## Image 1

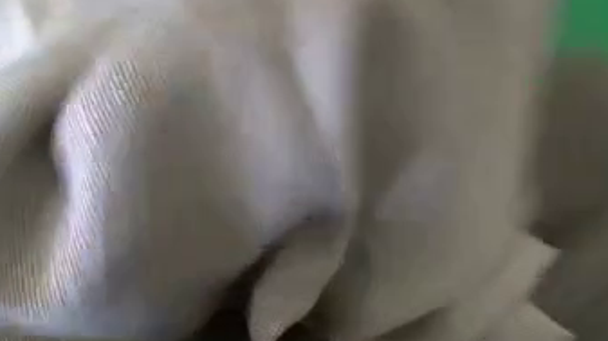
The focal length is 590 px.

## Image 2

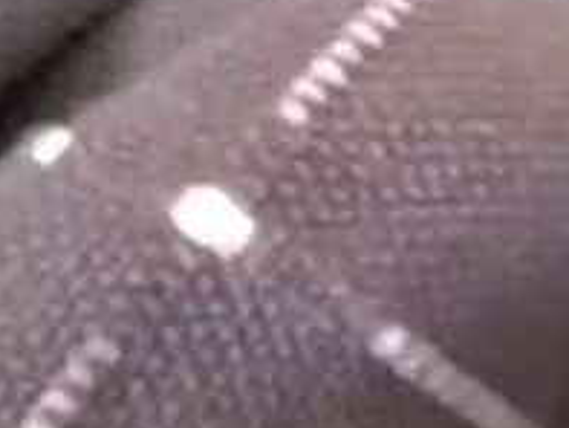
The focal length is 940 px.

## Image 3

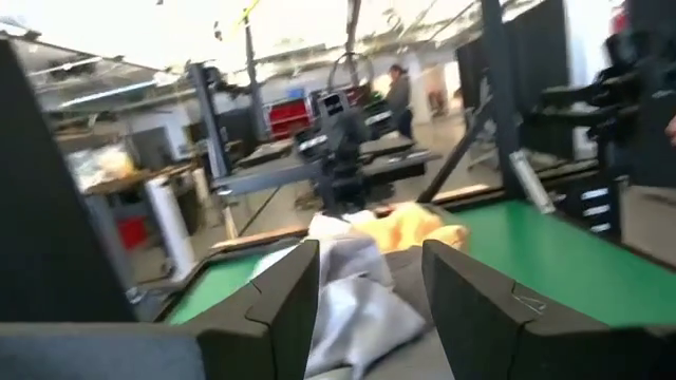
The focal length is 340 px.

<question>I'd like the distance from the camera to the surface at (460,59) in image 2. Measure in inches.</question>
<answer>2.3 inches.</answer>
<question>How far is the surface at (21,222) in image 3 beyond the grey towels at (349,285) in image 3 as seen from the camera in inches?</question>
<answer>44.4 inches.</answer>
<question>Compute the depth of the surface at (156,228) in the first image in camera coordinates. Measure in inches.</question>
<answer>3.2 inches.</answer>
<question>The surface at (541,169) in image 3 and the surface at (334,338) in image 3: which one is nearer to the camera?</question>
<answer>The surface at (334,338) in image 3.</answer>
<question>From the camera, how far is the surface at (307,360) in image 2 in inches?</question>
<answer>2.1 inches.</answer>
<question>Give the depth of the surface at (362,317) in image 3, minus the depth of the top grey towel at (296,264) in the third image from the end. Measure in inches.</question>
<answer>5.6 inches.</answer>
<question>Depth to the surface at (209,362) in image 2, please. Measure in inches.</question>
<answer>2.1 inches.</answer>
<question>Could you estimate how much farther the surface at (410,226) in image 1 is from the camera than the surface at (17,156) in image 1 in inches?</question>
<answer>0.8 inches.</answer>
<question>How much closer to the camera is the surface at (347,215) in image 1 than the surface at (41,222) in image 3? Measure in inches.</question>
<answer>52.4 inches.</answer>
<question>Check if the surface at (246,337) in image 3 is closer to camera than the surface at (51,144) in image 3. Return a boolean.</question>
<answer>True</answer>
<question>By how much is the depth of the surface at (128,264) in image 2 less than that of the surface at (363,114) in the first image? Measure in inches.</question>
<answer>1.4 inches.</answer>
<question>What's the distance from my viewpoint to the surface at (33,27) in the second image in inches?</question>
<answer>2.7 inches.</answer>
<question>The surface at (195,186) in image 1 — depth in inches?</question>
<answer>3.3 inches.</answer>
